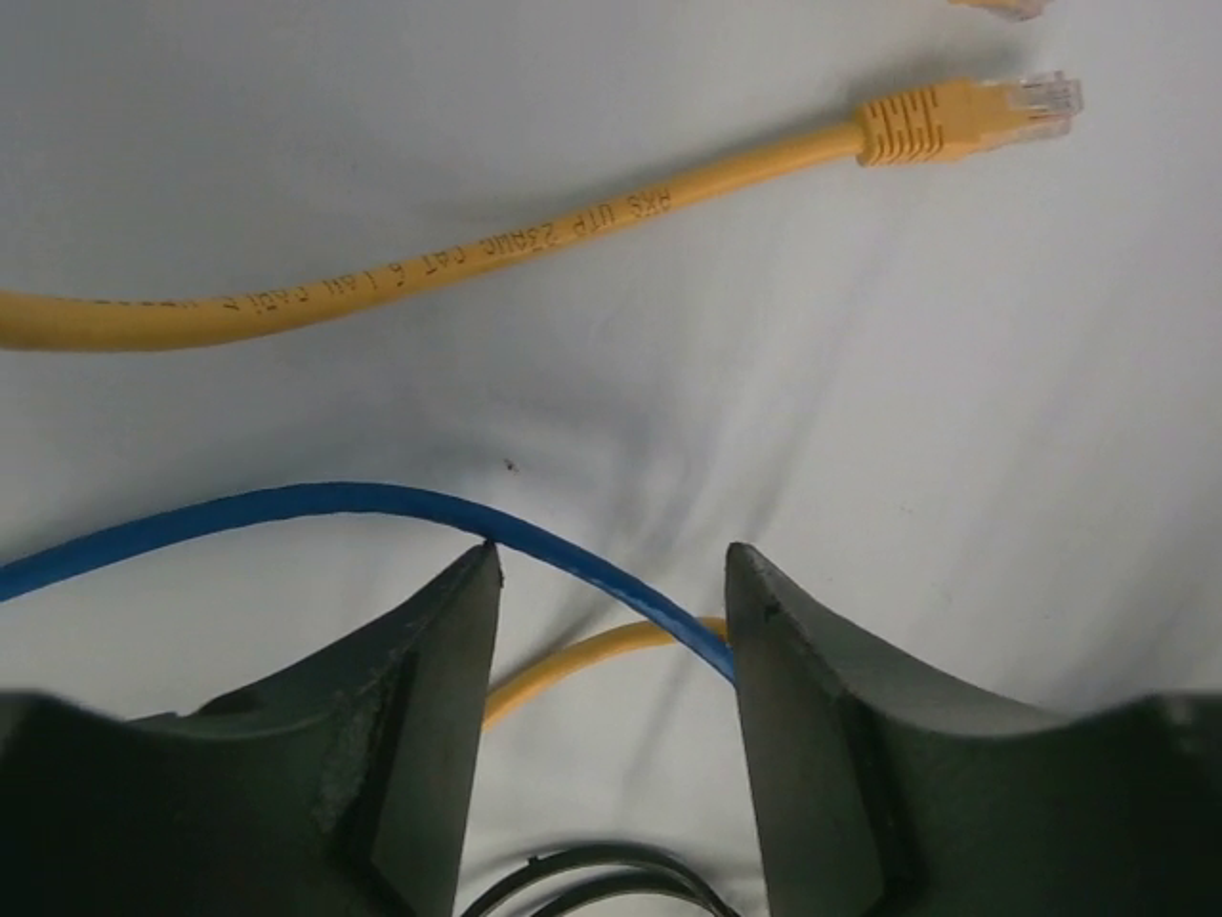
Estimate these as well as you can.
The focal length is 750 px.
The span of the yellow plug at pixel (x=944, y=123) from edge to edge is 13 millimetres.
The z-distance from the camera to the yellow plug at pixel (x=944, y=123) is 139 millimetres.
